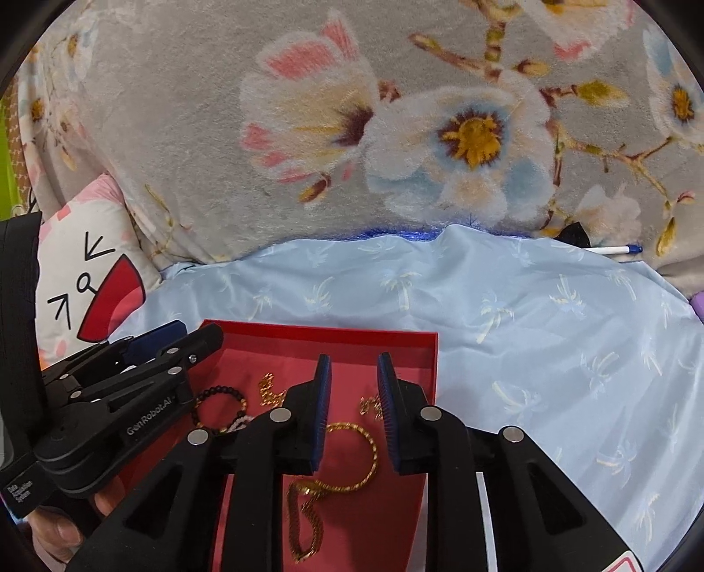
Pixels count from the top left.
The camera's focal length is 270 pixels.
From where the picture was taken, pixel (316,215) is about 357 mm away.
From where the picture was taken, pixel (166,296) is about 394 mm away.
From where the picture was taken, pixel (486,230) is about 313 mm away.
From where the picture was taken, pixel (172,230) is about 420 mm away.
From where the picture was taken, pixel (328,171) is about 298 mm away.
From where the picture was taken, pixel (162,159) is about 297 mm away.
